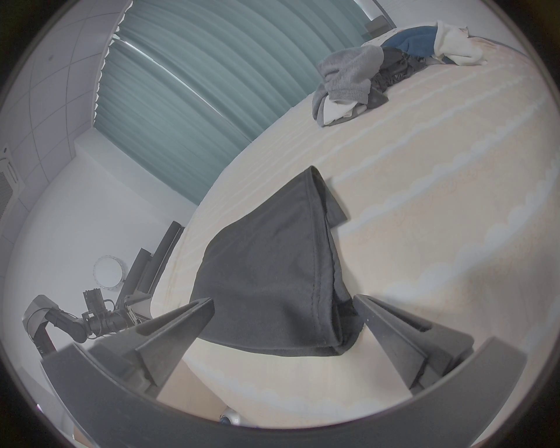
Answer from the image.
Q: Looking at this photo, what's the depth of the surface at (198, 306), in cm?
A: approx. 7.5 centimetres
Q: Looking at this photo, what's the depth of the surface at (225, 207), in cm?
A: approx. 50.8 centimetres
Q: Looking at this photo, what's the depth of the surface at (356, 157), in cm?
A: approx. 18.7 centimetres
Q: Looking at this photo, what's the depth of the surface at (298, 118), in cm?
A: approx. 57.7 centimetres
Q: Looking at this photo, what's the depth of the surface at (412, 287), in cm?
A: approx. 7.6 centimetres
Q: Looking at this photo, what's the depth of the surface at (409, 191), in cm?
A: approx. 11.1 centimetres
